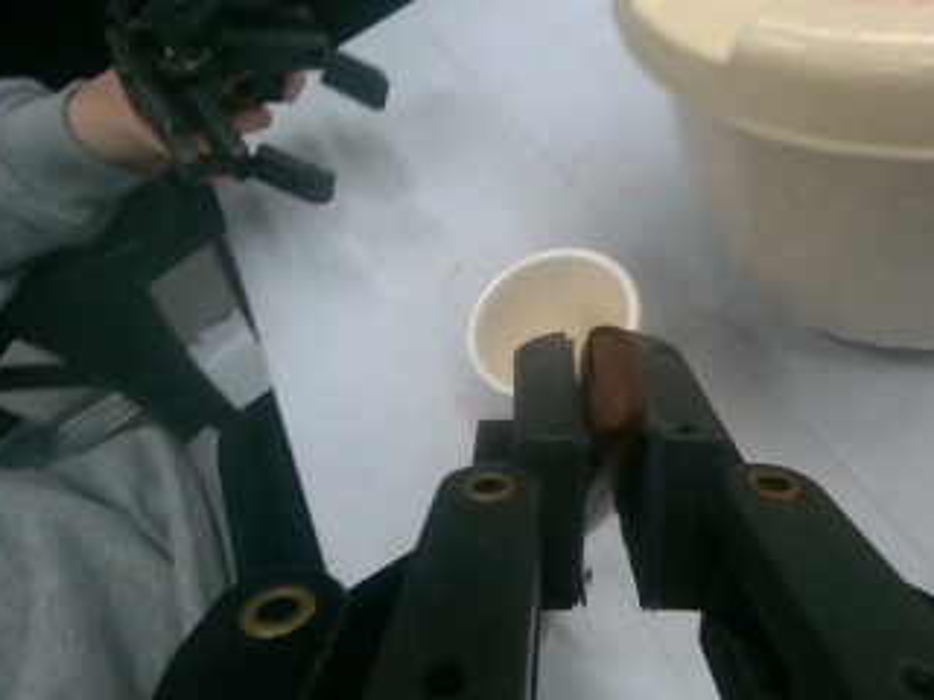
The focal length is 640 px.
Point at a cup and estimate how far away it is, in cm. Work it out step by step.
Location: (564, 293)
Edges: (469, 352), (624, 269)
Apparent span = sqrt((624 - 469)^2 + (352 - 269)^2) = 176 px
Physical span: about 6.3 cm
Depth = focal length * physical span / apparent span = 640 * 6.3 / 176 = 22.9 cm
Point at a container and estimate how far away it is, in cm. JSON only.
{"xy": [917, 135], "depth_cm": 13.4}
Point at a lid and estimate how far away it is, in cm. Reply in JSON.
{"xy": [909, 80], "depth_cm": 12.7}
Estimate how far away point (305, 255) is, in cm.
39.6
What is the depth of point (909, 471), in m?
0.226
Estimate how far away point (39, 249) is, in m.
0.407
